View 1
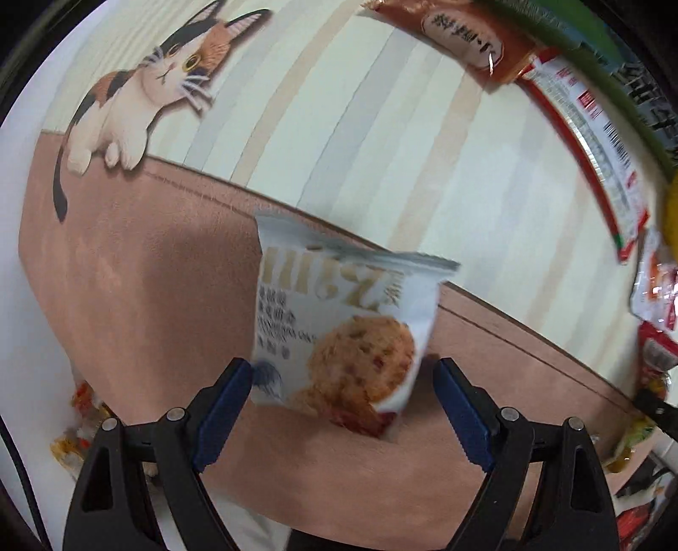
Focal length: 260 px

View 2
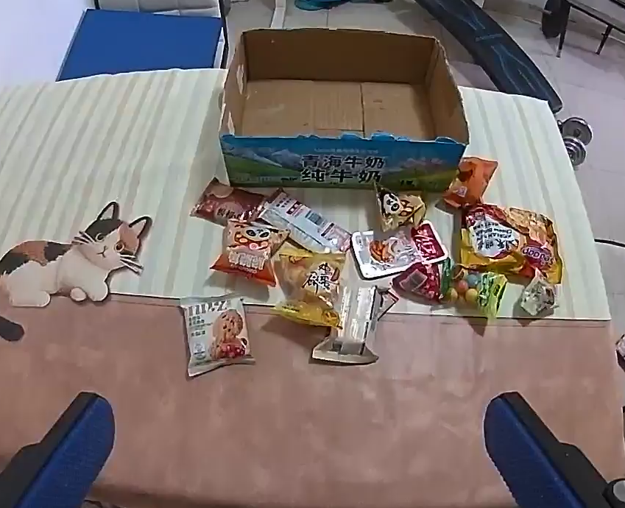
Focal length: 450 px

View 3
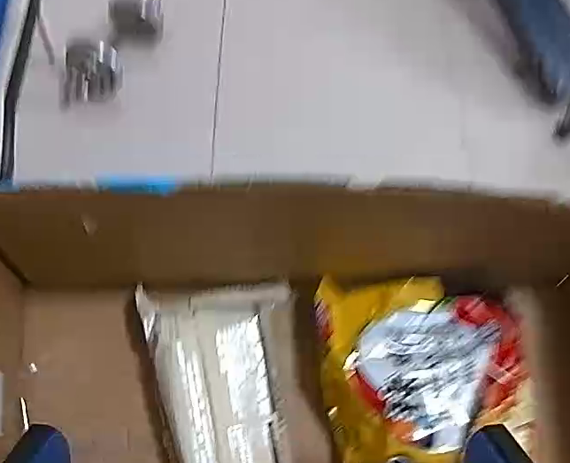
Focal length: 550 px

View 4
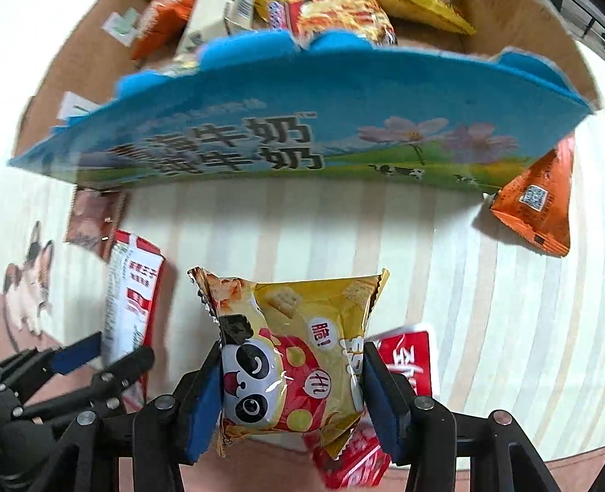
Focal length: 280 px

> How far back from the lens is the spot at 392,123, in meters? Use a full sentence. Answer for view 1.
Relative to the camera, the spot at 392,123 sits at a depth of 0.099 metres.
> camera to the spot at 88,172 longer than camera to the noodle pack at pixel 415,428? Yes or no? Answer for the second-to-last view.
Yes
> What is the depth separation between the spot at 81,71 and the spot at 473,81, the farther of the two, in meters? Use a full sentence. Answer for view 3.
Relative to the spot at 81,71, the spot at 473,81 is further back by 0.247 metres.
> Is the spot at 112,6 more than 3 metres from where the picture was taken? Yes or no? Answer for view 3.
No
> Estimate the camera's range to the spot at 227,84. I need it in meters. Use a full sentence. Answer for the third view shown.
Seen from the camera, the spot at 227,84 lies at a depth of 1.343 metres.
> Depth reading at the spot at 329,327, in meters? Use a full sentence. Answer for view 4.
The scene depth at the spot at 329,327 is 0.097 metres.
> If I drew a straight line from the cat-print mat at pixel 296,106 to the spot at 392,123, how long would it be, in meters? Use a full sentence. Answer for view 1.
In the real scene, the cat-print mat at pixel 296,106 and the spot at 392,123 are separated by 0.047 metres, point to point.
